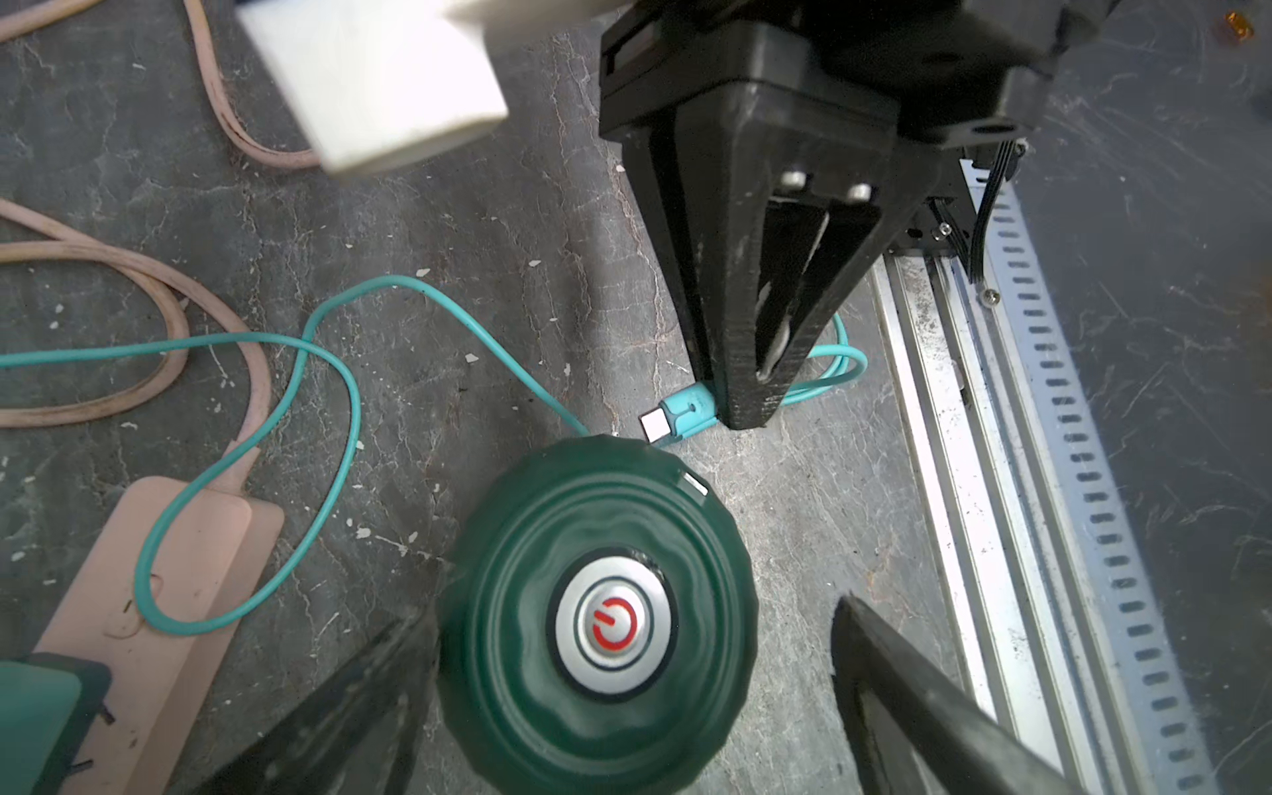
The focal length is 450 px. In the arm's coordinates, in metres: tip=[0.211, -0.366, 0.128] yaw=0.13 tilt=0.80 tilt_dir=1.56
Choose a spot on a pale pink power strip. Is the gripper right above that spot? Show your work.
Pale pink power strip: pixel (214, 553)
Going straight down, the gripper lands at: (633, 629)
Error right in the picture ≈ -0.139 m
Error up in the picture ≈ 0.014 m
Picture right, in the arm's axes = (cos(yaw), sin(yaw)) = (cos(0.13), sin(0.13)) = (0.992, 0.130)
Picture up, in the arm's axes = (-sin(yaw), cos(yaw)) = (-0.130, 0.992)
Move = error right · picture right + error up · picture up = -0.139 · (0.992, 0.130) + 0.014 · (-0.130, 0.992) = (-0.140, -0.004) m
Target = tip + move = (0.211, -0.366) + (-0.140, -0.004) = (0.071, -0.370) m
Distance to move = √((-0.140)² + (-0.004)²) = 0.140 m
Lined up (within 0.02 m)? 0.140 ≥ 0.02, so no
